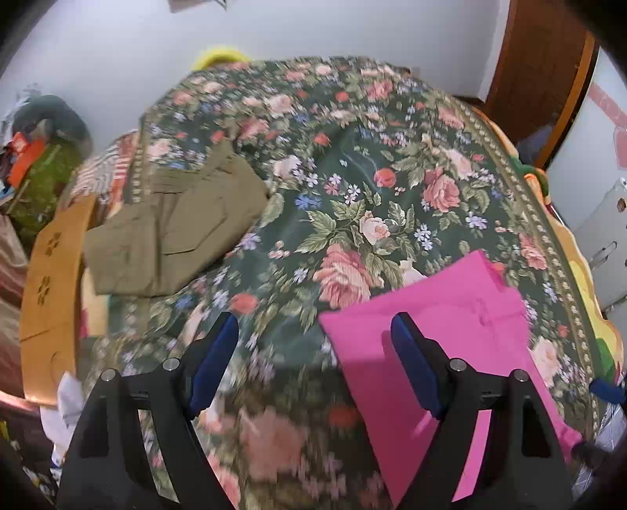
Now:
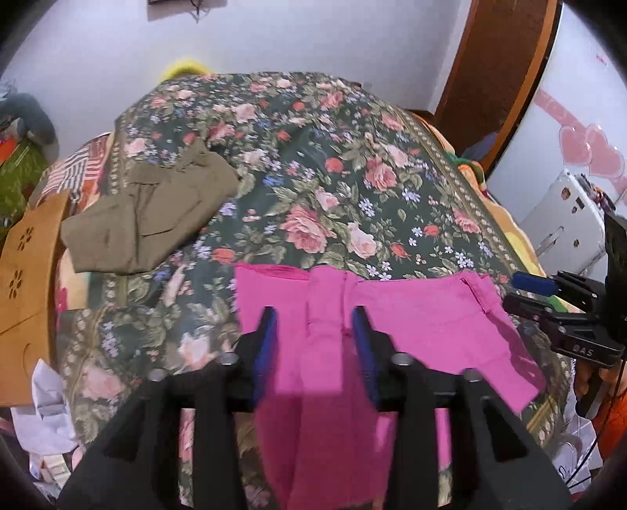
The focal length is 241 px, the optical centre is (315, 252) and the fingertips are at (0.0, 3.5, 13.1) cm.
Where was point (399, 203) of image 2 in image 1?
[461, 232]
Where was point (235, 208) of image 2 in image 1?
[260, 241]
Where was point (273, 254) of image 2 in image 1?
[301, 318]
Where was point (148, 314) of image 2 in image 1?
[169, 347]
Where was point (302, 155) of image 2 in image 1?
[345, 165]
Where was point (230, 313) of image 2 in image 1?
[248, 380]
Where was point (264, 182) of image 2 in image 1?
[297, 203]
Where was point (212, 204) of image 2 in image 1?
[237, 225]
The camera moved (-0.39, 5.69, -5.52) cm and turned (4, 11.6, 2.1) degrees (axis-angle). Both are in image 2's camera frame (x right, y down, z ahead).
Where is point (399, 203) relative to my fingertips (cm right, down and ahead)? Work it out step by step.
Match in image 1: (461, 232)
Lens distortion: significant, but it mostly cancels in the depth
Without the rotation = (461, 232) rotated by (-4, -11.6, -2.1) degrees = (400, 246)
Shift in y = 246 - 203 = 43 px
Pixels from centre = 246 - 252 = -6 px
Depth = (focal length * move down - pixels from centre * move ahead) / shift = (241 * 5.69 - (-6) * (-5.52)) / 43 = (1371.29 - 33.12) / 43 = 1338.17 / 43 = 31.1 cm
Right of the camera ≈ 11.5 cm
Down from the camera ≈ -6.8 cm
Offset = (right, down, depth) - fingertips = (11.5, -6.8, 31.1) - (0.0, 3.5, 13.1) = (11.5, -10.3, 18.0) cm
Would the fingertips close on that exact spot? no
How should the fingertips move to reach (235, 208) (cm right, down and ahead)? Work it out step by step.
Match in image 1: (260, 241)
Lens distortion: small
Without the rotation = (260, 241) rotated by (-4, -11.6, -2.1) degrees = (205, 261)
Shift in y = 261 - 208 = 53 px
Pixels from centre = 261 - 252 = 9 px
Depth = (focal length * move down - pixels from centre * move ahead) / shift = (241 * 5.69 - 9 * (-5.52)) / 53 = (1371.29 - (-49.68)) / 53 = 1420.97 / 53 = 26.8 cm
Right of the camera ≈ -9.3 cm
Down from the camera ≈ -5.1 cm
Offset = (right, down, depth) - fingertips = (-9.3, -5.1, 26.8) - (0.0, 3.5, 13.1) = (-9.3, -8.6, 13.7) cm
Would the fingertips close on that exact spot? no
